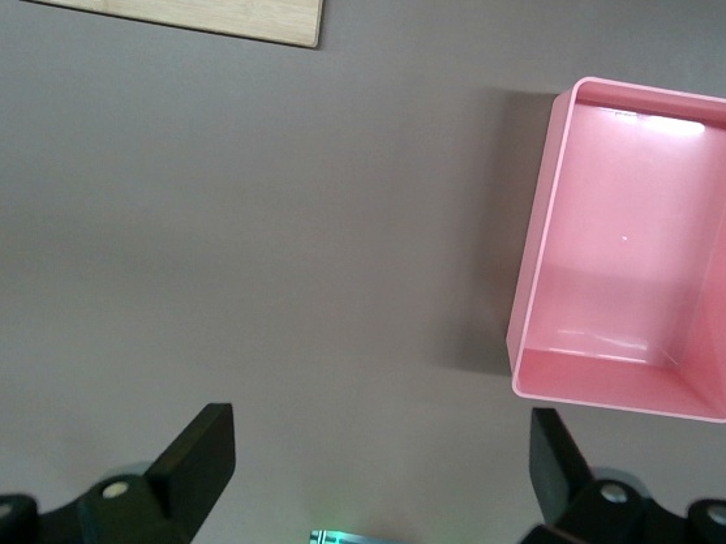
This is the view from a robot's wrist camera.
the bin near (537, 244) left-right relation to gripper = right
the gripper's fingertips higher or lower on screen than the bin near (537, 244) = lower
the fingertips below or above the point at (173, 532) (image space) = above
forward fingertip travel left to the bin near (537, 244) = 0.342 meters
